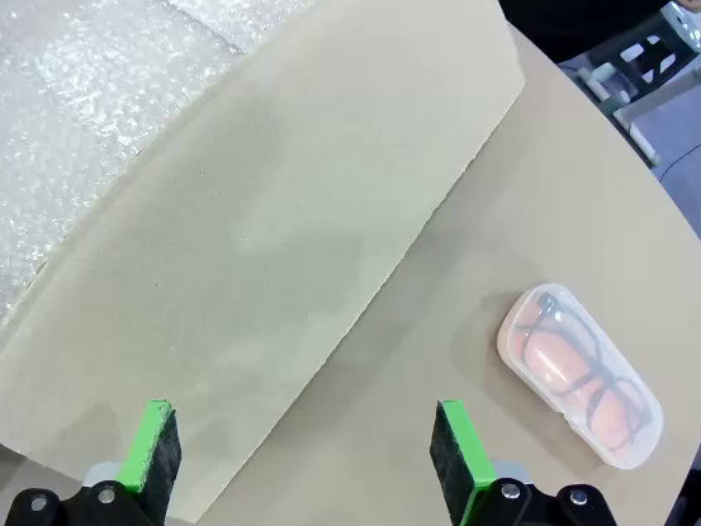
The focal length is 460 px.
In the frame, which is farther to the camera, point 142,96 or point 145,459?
point 142,96

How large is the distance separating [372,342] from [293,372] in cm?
5.6

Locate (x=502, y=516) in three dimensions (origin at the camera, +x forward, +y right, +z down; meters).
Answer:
(0.081, 0.032, 0.052)

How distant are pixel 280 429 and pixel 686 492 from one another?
1.775m

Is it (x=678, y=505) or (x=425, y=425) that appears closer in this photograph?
(x=425, y=425)

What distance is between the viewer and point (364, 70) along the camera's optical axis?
7.39 inches

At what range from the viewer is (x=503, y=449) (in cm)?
26.4

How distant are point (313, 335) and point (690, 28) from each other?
1772 mm

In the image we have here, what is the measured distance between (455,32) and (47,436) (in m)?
0.266

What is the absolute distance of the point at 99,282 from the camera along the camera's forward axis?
0.137 m

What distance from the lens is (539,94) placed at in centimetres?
31.5

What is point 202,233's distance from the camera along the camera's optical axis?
6.27 inches

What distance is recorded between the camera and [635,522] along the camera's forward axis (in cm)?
28.7

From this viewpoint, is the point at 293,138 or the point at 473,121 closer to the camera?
the point at 293,138

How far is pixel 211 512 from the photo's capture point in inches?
8.42

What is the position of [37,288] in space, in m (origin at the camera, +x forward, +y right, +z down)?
(0.124, -0.101, 0.007)

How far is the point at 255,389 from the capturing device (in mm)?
197
